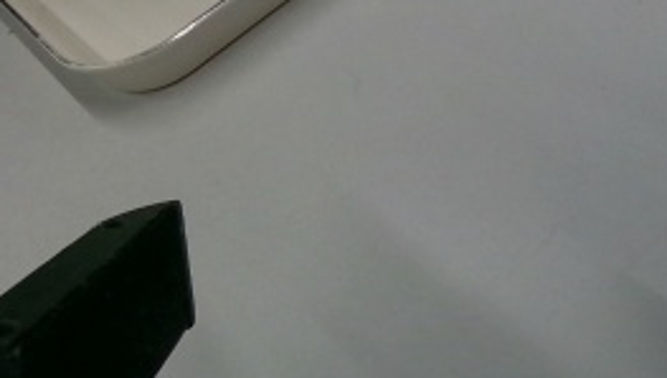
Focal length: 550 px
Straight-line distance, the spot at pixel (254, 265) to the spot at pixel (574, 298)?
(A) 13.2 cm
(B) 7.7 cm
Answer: B
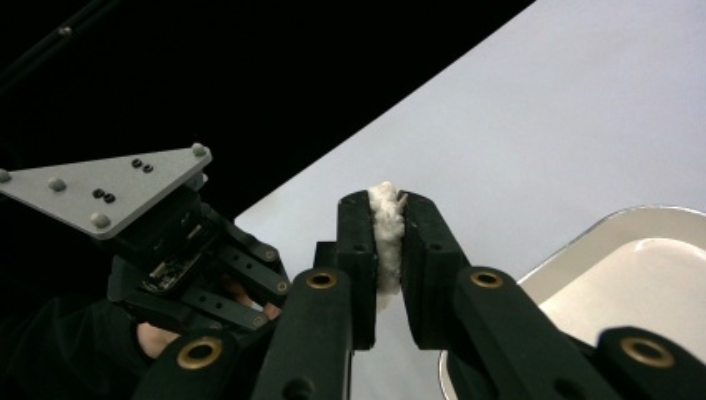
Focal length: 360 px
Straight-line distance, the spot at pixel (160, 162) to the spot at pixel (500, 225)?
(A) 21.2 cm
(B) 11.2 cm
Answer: A
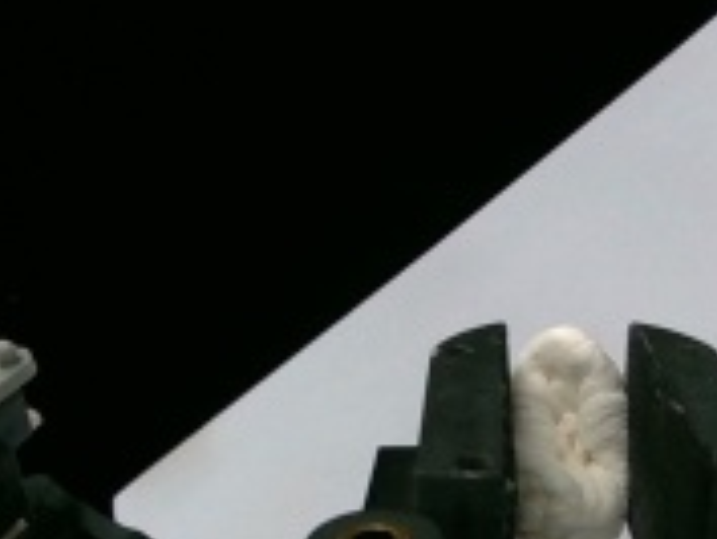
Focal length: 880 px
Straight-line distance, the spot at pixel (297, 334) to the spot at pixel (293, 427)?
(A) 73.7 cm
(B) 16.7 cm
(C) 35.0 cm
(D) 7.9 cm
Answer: A
